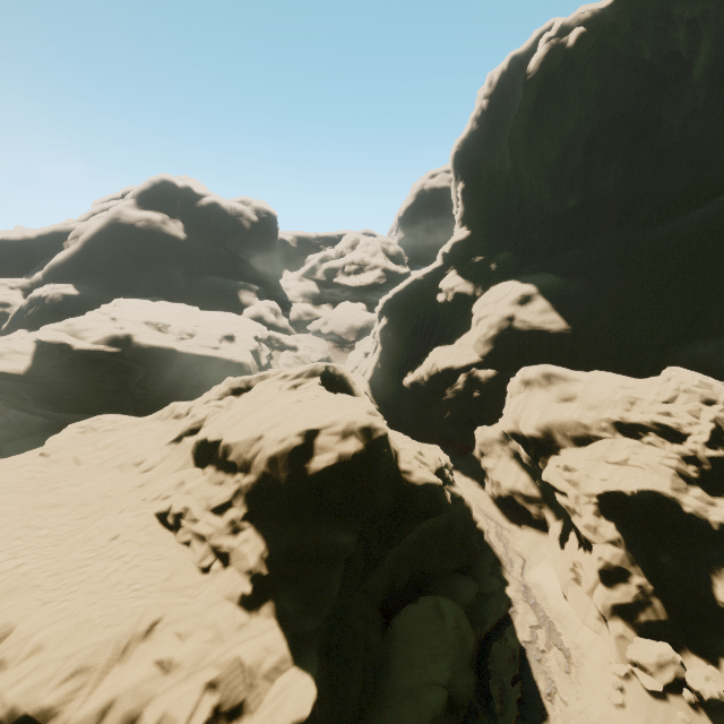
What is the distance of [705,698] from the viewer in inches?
503

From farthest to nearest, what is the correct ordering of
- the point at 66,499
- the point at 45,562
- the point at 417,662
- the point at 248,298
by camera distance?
the point at 248,298 > the point at 66,499 > the point at 417,662 > the point at 45,562

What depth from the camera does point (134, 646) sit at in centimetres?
941

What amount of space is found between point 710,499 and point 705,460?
5.86ft

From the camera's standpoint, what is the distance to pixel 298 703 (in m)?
8.95

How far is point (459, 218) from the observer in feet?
147

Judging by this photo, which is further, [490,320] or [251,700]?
[490,320]

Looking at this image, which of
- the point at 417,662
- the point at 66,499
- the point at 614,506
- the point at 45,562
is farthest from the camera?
the point at 614,506

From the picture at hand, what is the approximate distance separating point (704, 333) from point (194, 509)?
36272 millimetres

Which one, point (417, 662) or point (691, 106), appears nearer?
point (417, 662)

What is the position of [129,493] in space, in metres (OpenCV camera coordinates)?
(-9.97, 5.65, 15.53)

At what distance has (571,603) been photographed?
58.1 ft

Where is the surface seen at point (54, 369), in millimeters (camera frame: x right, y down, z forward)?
(-33593, 804, 39594)

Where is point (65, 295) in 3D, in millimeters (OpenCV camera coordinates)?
(-49603, -11054, 60469)

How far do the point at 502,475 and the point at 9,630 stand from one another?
2668 cm

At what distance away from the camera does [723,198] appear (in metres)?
29.8

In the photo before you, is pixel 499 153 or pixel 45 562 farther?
pixel 499 153

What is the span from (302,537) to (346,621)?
153 inches

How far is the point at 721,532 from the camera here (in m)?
15.8

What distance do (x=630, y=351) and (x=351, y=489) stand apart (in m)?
28.1

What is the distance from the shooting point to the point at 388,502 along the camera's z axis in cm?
1216

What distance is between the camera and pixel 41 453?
1795 centimetres

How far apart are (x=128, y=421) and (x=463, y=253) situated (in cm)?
3827
